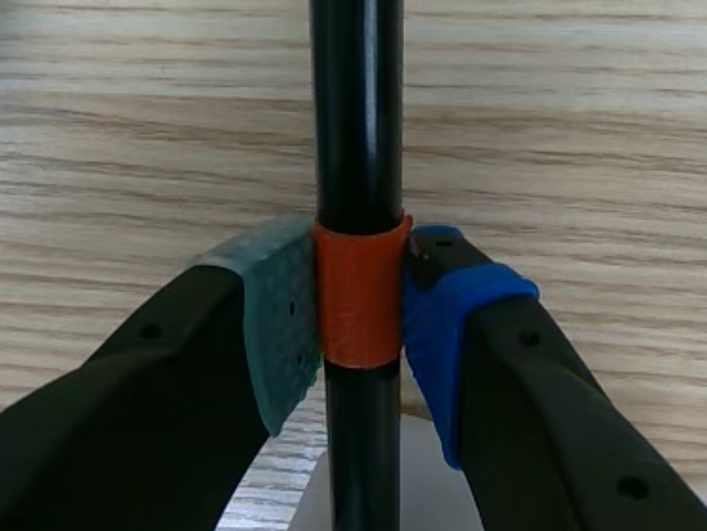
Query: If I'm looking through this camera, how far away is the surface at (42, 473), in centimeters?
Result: ~6.6 cm.
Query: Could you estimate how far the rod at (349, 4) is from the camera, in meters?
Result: ~0.090 m.
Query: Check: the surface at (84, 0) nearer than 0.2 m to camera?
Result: Yes.
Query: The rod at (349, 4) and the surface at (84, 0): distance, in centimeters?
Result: ~5.1 cm.
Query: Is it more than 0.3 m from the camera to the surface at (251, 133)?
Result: No.
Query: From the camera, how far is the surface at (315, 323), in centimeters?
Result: ~11.6 cm.
